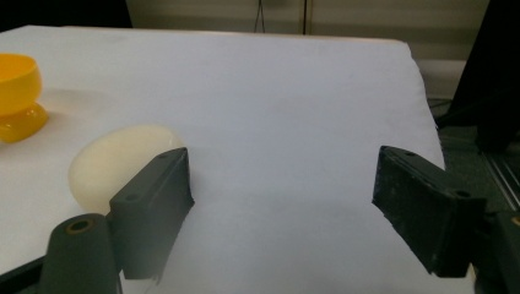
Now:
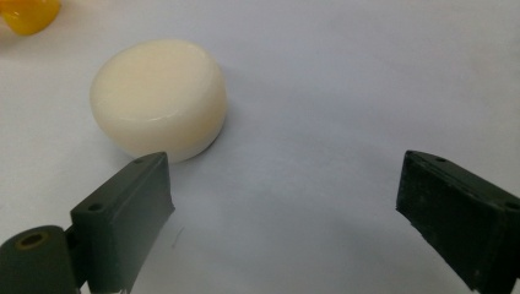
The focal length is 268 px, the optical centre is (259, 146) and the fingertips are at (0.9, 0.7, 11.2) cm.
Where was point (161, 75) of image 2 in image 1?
[133, 149]
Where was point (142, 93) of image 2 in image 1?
[117, 163]
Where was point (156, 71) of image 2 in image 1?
[129, 147]
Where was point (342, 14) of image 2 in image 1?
[282, 99]
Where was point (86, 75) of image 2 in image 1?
[65, 166]
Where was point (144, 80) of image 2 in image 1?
[118, 154]
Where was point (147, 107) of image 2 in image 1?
[121, 173]
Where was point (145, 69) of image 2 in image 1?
[119, 146]
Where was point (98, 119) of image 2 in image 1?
[75, 189]
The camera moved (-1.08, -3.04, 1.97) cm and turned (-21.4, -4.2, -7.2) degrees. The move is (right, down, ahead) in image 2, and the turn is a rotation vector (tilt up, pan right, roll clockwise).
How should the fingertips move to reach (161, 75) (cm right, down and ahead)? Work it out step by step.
In image 1: (133, 149)
Lens distortion: small
With the camera's turn undone = (133, 149) rotated by (21.4, 4.2, 7.2) degrees = (155, 30)
Parallax in y = 30 - 75 = -45 px
Pixels from centre = 30 - 146 = -116 px
Depth = (focal length * move down - pixels from centre * move ahead) / parallax = (268 * (-3.04) - (-116) * 1.97) / (-45) = (-814.72 - (-228.52)) / (-45) = -586.2 / (-45) = 13.0 cm
Right of the camera = (x - centre x) * depth / focal length = (161 - 259) * 13.0 / 268 = -4.8 cm
Down from the camera = (y - centre y) * depth / focal length = (75 - 146) * 13.0 / 268 = -3.4 cm
From the fingertips = (right, down, depth) - fingertips = (-4.8, -3.4, 13.0) - (0.9, 0.7, 11.2) = (-5.7, -4.1, 1.8) cm
If I closed now, would that point be between the fingertips? no
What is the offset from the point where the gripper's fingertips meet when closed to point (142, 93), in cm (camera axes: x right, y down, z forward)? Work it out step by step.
In image 1: (117, 163)
Lens distortion: small
With the camera's turn undone = (117, 163) rotated by (21.4, 4.2, 7.2) degrees = (139, 44)
Parallax in y = 44 - 93 = -49 px
Pixels from centre = 44 - 146 = -102 px
Depth = (focal length * move down - pixels from centre * move ahead) / parallax = (268 * (-3.04) - (-102) * 1.97) / (-49) = (-814.72 - (-200.94)) / (-49) = -613.78 / (-49) = 12.5 cm
Right of the camera = (x - centre x) * depth / focal length = (142 - 259) * 12.5 / 268 = -5.5 cm
Down from the camera = (y - centre y) * depth / focal length = (93 - 146) * 12.5 / 268 = -2.5 cm
From the fingertips = (right, down, depth) - fingertips = (-5.5, -2.5, 12.5) - (0.9, 0.7, 11.2) = (-6.4, -3.2, 1.3) cm
If I closed now, would that point be between the fingertips? no
